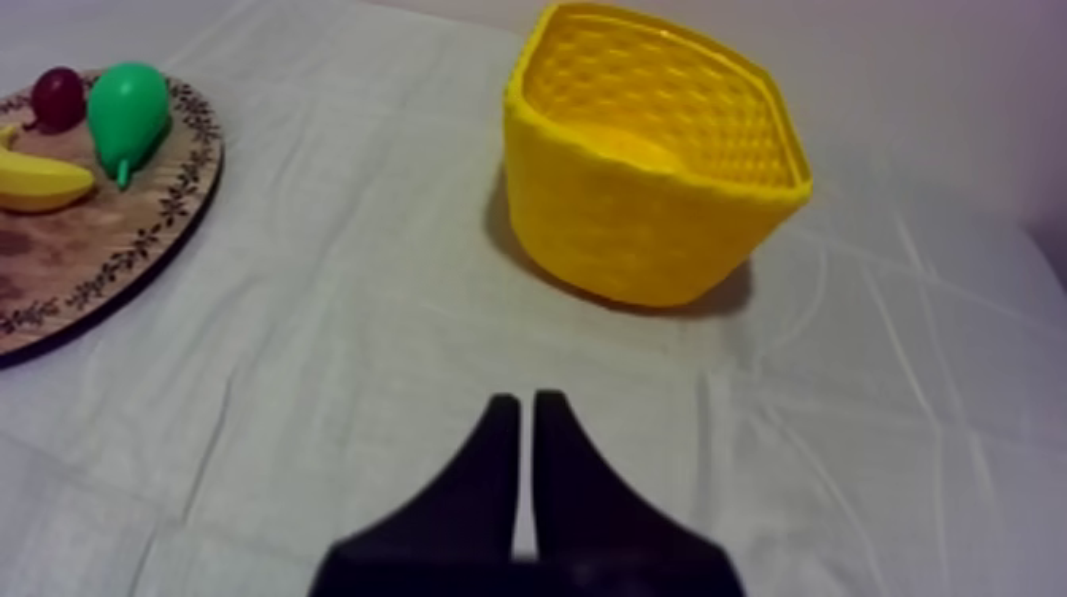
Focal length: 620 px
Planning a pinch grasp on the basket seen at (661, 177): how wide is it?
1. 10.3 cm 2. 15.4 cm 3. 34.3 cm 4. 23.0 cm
2.
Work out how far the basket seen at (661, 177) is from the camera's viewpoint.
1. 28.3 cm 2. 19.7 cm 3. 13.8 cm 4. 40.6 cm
1.
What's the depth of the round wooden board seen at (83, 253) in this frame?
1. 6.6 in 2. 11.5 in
2.
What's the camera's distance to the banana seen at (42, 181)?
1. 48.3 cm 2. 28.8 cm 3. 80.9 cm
2.
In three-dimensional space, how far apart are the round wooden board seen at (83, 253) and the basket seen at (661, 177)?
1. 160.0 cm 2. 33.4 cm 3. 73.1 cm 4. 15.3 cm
2.
